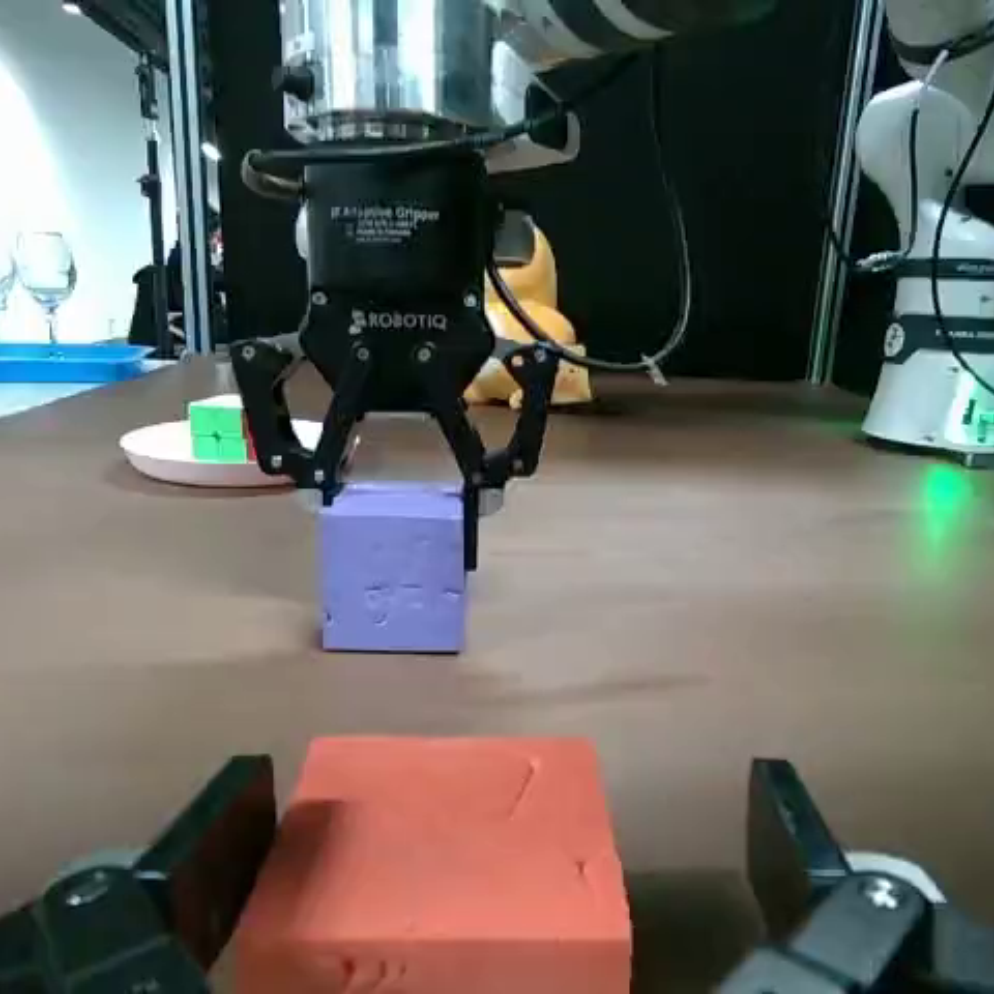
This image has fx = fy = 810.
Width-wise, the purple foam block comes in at 0.06m.
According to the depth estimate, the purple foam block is 0.33m from the camera.
